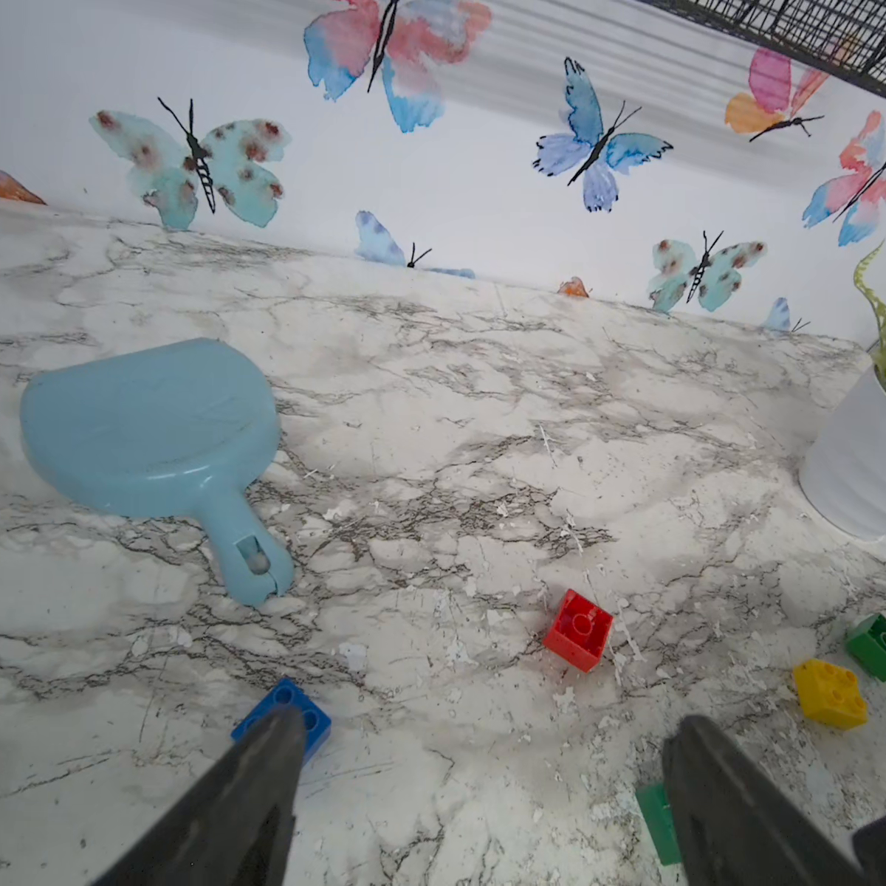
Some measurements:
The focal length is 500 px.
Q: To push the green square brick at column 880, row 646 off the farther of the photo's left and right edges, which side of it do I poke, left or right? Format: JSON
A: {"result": "right"}
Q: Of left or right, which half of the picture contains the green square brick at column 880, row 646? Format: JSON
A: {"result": "right"}
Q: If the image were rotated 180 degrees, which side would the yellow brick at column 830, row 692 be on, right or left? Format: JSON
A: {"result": "left"}
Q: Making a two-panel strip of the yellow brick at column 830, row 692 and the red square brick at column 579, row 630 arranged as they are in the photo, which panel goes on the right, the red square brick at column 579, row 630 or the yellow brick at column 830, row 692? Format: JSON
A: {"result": "the yellow brick"}
